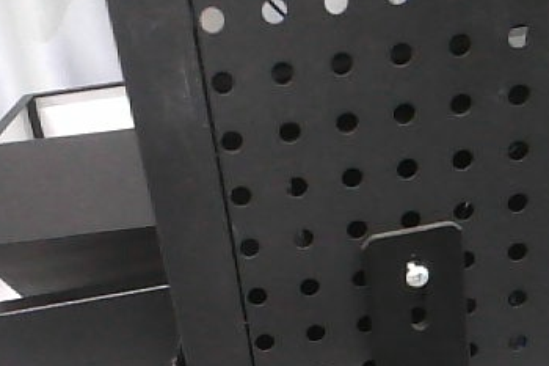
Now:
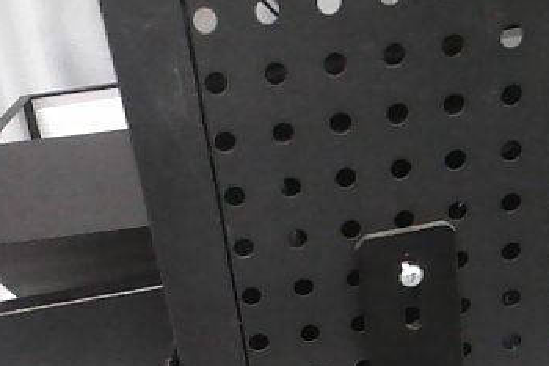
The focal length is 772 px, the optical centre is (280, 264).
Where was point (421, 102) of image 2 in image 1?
[428, 102]
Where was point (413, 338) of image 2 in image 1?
[419, 338]
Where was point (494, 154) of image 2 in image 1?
[501, 154]
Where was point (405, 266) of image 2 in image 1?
[411, 266]
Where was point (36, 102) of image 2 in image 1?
[40, 101]
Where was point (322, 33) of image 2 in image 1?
[329, 33]
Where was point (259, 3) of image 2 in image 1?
[266, 3]
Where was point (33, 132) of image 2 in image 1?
[36, 132]
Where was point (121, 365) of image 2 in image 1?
[126, 365]
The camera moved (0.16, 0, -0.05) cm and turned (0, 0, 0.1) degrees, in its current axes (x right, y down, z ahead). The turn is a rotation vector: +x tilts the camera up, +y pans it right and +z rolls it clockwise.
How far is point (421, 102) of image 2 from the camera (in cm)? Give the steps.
In image 1: (428, 102)
Lens distortion: small
Without the rotation = (428, 102) rotated by (0, 0, -0.1) degrees = (428, 102)
Parallax in x = 428 - 421 = 7 px, too small to triangulate
Estimated depth ≈ 21.3 cm
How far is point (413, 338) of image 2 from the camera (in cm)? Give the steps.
In image 1: (419, 338)
Lens distortion: small
Without the rotation = (419, 338) rotated by (0, 0, -0.1) degrees = (419, 338)
Parallax in x = 419 - 413 = 6 px, too small to triangulate
Estimated depth ≈ 23.9 cm
